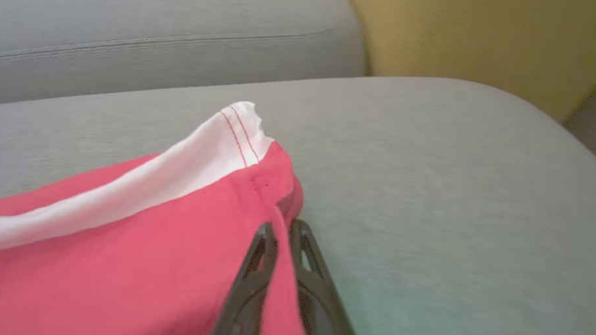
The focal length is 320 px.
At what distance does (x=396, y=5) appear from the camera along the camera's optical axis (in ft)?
1.26

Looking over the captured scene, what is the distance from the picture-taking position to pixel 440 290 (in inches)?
6.00

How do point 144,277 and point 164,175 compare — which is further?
point 164,175

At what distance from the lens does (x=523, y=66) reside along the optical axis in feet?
1.30

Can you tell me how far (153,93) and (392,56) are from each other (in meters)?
0.29

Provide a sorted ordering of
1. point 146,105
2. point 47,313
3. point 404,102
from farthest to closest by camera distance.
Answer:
point 404,102
point 146,105
point 47,313

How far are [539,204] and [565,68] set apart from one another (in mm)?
309

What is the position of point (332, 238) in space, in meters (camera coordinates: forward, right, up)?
(0.166, 0.018, -0.037)

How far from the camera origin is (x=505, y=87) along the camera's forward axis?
417 mm

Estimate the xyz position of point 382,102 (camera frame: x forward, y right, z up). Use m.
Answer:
(0.264, 0.066, 0.050)

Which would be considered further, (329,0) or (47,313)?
(329,0)

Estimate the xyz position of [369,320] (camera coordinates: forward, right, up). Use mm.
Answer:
(138, 32, -68)

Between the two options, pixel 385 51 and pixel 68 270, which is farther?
pixel 385 51

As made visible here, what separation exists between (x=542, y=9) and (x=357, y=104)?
0.807ft

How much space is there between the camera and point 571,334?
0.473 ft

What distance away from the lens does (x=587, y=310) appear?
153mm

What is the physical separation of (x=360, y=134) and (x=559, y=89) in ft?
1.22

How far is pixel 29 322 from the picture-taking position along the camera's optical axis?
0.11 metres

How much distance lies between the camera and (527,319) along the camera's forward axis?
0.482 feet

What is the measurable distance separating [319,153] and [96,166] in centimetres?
13.5

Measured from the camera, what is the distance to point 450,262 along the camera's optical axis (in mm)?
164

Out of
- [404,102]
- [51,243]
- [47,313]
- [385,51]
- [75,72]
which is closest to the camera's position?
[47,313]

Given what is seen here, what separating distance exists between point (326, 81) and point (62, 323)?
0.25 m
